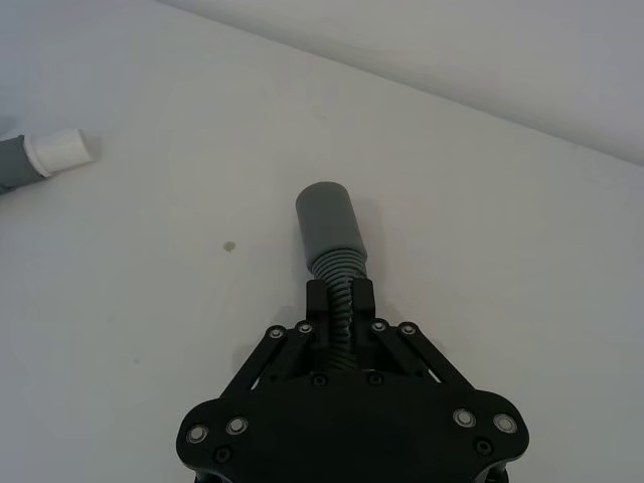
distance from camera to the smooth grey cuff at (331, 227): 18 cm
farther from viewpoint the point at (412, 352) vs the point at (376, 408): the point at (412, 352)
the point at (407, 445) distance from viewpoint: 10 cm
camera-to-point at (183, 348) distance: 17 cm
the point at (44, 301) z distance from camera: 18 cm
